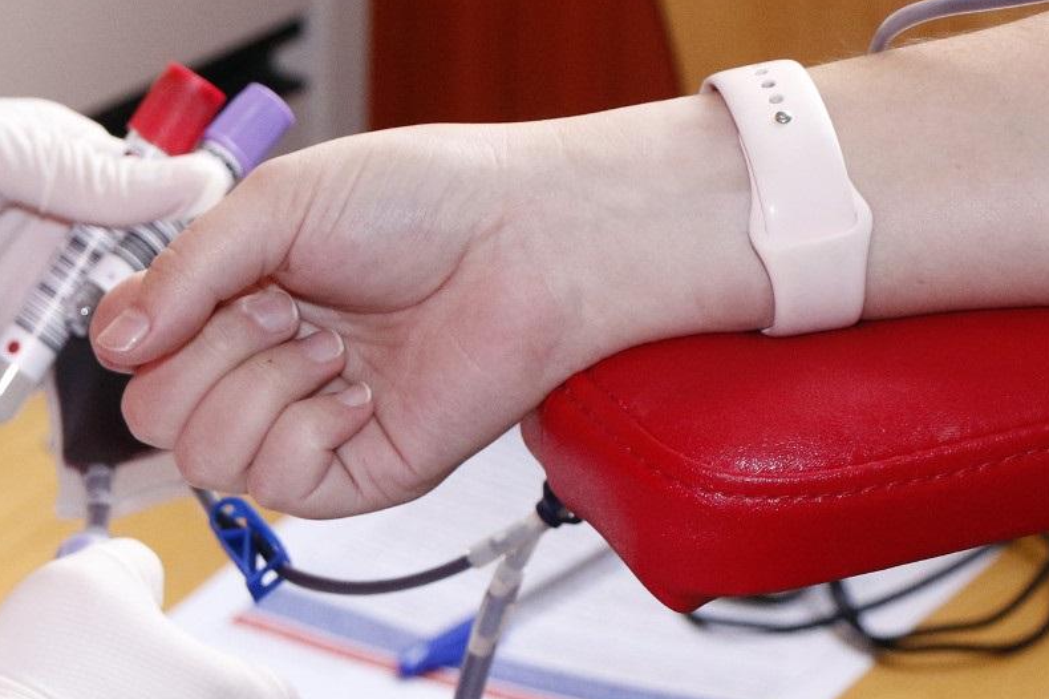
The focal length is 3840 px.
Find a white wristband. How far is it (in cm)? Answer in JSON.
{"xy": [798, 198], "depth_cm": 92.7}
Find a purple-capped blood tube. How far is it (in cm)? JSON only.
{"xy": [237, 160], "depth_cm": 112.6}
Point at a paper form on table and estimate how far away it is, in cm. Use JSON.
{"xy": [554, 681], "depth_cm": 124.4}
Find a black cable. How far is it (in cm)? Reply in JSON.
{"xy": [930, 633], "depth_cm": 126.0}
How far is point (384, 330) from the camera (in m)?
1.01
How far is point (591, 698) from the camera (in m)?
1.24
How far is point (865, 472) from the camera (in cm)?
86.3
